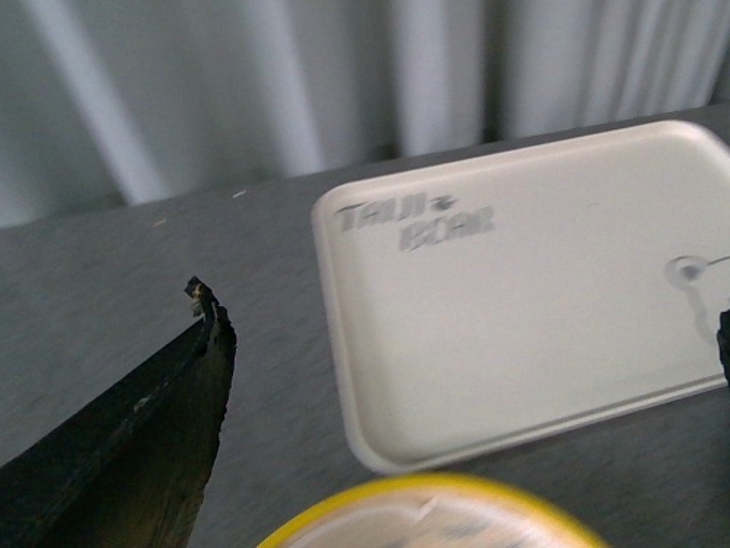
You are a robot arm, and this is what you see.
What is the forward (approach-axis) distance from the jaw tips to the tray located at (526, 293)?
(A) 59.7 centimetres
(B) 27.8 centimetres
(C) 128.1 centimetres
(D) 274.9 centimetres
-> B
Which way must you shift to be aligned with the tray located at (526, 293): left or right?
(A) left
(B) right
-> B
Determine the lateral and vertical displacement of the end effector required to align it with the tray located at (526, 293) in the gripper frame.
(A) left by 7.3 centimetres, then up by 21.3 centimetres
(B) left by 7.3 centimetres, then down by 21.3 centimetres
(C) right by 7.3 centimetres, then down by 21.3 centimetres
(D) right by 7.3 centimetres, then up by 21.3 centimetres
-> C
